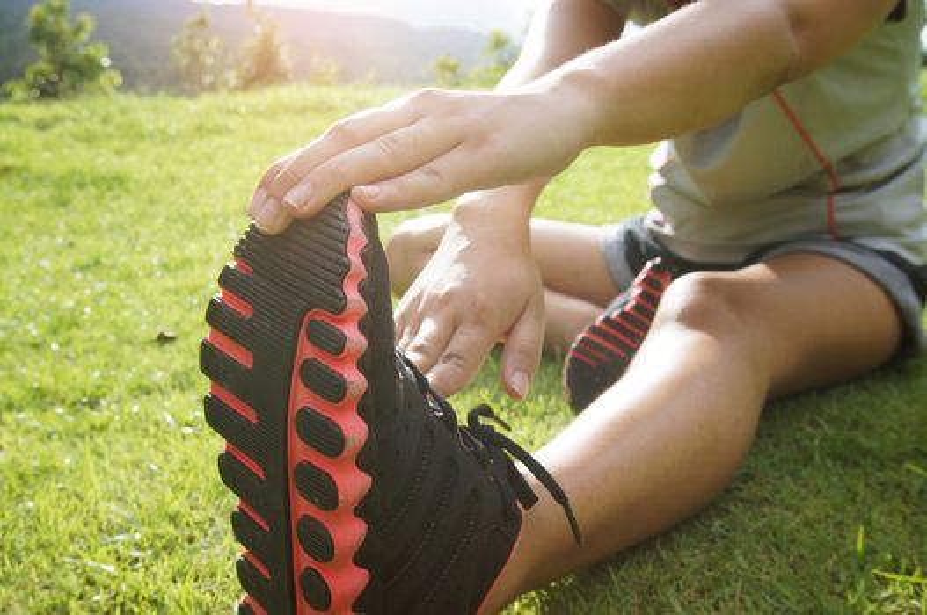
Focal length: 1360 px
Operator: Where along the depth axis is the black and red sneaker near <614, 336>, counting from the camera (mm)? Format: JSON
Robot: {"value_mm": 1115}
